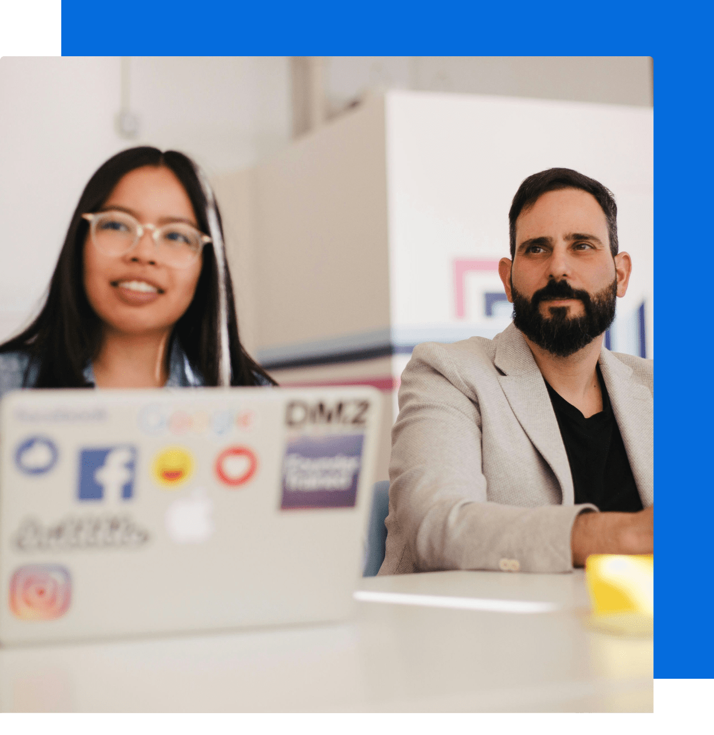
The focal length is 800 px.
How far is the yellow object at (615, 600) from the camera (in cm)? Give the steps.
Edge pixels: (619, 555), (619, 633)
Physical size ≈ 7.8 cm
Size in the image = 633 − 555 = 78 px
Depth = focal length × physical size / size in the image = 800 × 7.8 / 78 = 80.0 cm
